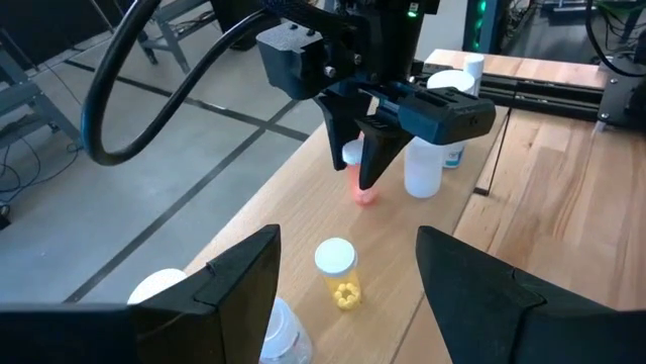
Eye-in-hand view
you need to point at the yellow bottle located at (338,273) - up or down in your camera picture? down
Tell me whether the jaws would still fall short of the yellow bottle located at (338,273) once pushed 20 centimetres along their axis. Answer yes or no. no
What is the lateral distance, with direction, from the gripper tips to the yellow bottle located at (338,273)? 0.2 centimetres left
